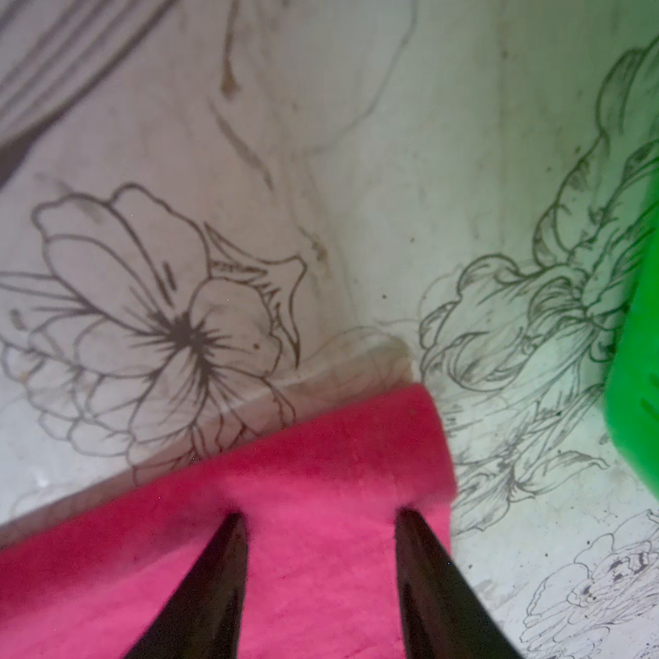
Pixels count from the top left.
the crimson cloth located at 67,596 left/right of gripper - Left
